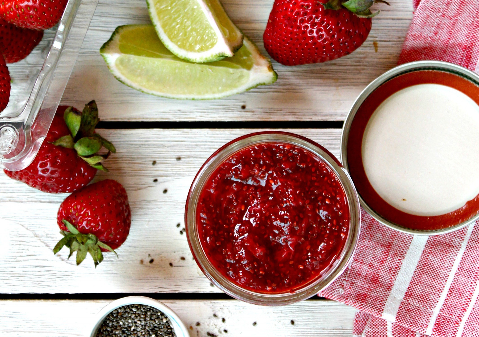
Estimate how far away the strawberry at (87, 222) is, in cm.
44.2
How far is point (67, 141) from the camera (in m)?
0.437
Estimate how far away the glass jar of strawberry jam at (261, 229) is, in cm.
42.8
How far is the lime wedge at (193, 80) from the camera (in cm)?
44.9
